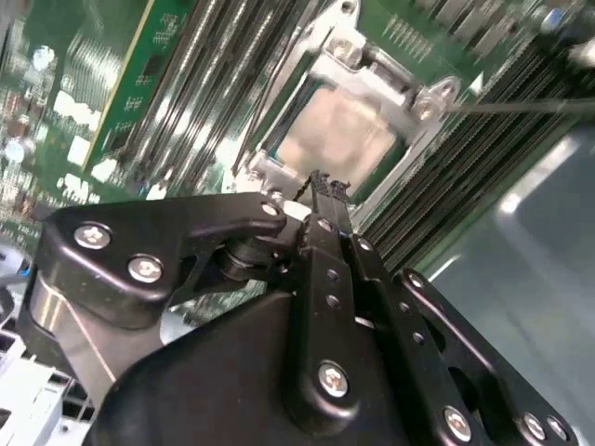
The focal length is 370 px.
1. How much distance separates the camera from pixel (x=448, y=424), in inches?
2.5 inches
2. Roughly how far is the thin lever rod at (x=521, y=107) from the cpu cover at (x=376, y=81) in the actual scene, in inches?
2.7 inches
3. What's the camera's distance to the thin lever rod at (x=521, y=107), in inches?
6.4 inches
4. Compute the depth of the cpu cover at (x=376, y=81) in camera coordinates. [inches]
6.0 inches
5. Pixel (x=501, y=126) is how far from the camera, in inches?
6.6 inches
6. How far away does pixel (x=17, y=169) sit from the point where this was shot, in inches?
6.9 inches
